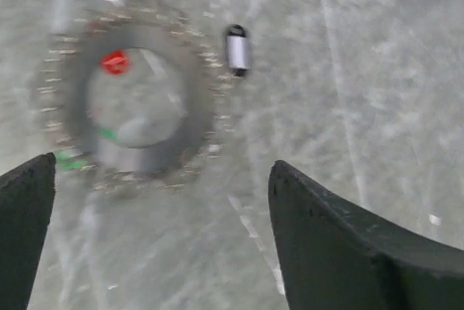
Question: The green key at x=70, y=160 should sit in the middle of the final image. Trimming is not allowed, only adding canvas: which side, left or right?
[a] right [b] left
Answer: b

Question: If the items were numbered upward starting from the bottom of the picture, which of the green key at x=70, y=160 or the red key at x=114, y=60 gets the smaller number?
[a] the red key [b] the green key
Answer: b

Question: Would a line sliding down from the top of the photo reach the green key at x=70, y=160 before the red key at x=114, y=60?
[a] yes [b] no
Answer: b

